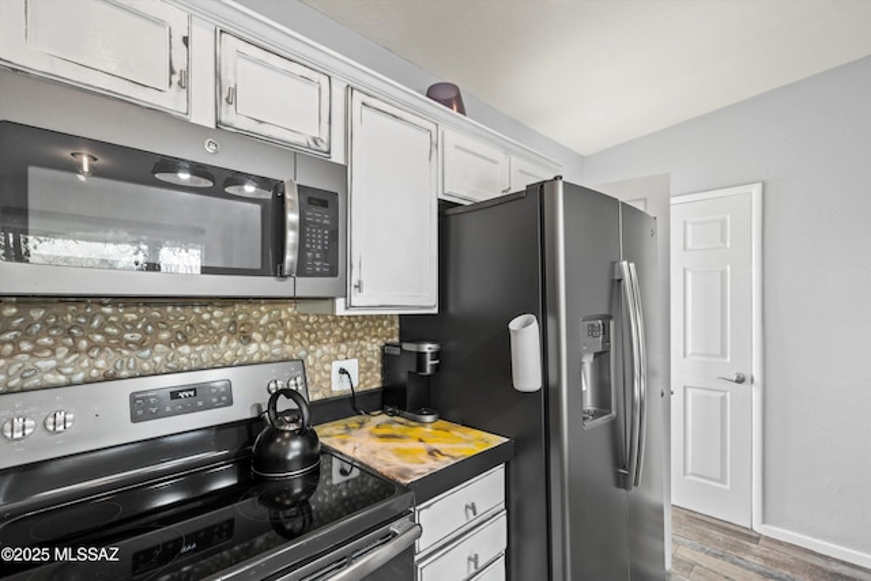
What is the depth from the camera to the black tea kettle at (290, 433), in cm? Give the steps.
Edge pixels: (285, 387), (284, 478)
Physical span across the line of sight ≈ 25.7 cm
Span in the image = √((285 − 284)² + (478 − 387)²) = 91 px
Focal length ≈ 420 px
Depth = focal length × physical span ÷ span in the image = 420 × 25.7 ÷ 91 = 118.6 cm
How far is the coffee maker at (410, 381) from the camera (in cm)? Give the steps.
Edge pixels: (411, 341), (412, 420)
Physical span across the line of sight ≈ 32.7 cm
Span in the image = √((412 − 411)² + (420 − 341)²) = 79 px
Depth = focal length × physical span ÷ span in the image = 420 × 32.7 ÷ 79 = 173.8 cm
